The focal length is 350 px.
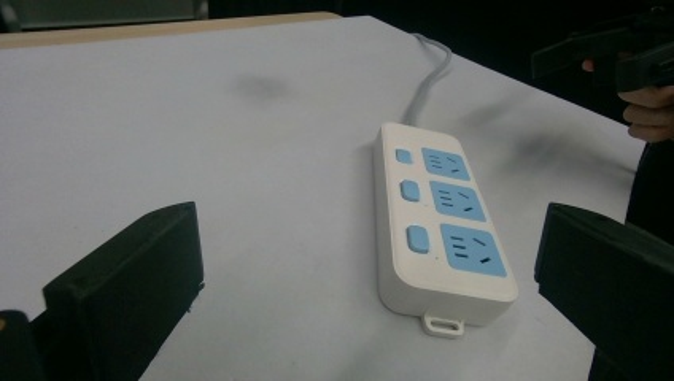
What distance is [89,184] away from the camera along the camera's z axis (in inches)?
8.47

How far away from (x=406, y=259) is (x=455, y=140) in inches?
5.93

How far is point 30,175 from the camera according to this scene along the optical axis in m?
0.211

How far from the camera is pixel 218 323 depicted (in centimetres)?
16.5

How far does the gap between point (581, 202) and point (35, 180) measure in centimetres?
42.4

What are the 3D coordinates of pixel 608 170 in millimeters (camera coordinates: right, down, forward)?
(300, -21, 375)

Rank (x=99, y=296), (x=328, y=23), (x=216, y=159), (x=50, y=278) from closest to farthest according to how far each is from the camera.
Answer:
(x=99, y=296) → (x=50, y=278) → (x=216, y=159) → (x=328, y=23)

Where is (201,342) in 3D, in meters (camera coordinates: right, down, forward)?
(-0.062, 0.070, 0.157)

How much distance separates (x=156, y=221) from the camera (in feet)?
0.242

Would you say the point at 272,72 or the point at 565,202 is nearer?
the point at 565,202

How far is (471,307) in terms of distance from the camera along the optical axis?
177mm

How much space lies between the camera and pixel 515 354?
0.604ft

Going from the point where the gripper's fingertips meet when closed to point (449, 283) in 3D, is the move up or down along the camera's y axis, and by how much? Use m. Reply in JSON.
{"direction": "down", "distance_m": 0.041}

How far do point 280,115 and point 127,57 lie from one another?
17.8 centimetres

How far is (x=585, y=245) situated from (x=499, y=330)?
153mm

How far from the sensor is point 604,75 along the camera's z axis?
1.034 feet

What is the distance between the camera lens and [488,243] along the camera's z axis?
201 millimetres

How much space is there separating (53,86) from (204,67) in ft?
0.442

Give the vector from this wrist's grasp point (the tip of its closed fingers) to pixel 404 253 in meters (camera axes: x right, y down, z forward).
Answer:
(0.026, 0.027, 0.071)

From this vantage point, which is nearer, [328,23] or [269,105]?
[269,105]

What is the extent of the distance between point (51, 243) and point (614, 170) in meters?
0.502

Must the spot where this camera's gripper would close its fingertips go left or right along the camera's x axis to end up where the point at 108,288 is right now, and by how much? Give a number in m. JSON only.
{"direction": "left", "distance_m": 0.048}

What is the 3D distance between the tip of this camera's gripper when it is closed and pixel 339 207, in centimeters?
13.3

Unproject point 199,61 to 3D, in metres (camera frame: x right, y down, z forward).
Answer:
(-0.151, -0.143, 0.380)

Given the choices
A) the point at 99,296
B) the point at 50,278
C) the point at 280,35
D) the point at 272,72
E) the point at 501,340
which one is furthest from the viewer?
the point at 280,35

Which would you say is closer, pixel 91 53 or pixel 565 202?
pixel 565 202

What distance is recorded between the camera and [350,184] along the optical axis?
0.267 metres
